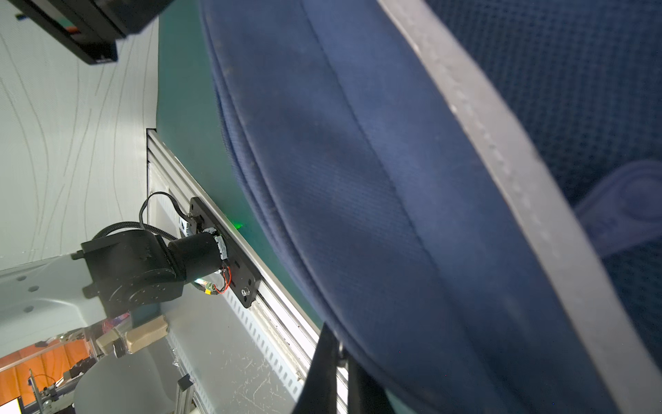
Q1. Point (168, 318) or point (278, 356): which one is farther away from the camera?
A1. Point (168, 318).

Q2. What's the as-the-crow-flies distance from point (163, 257) to point (168, 318)? No need to be exact.
A2. 50 centimeters.

Q3. Depth check: which is nearer the camera, point (163, 125) or point (279, 363)?
A3. Point (279, 363).

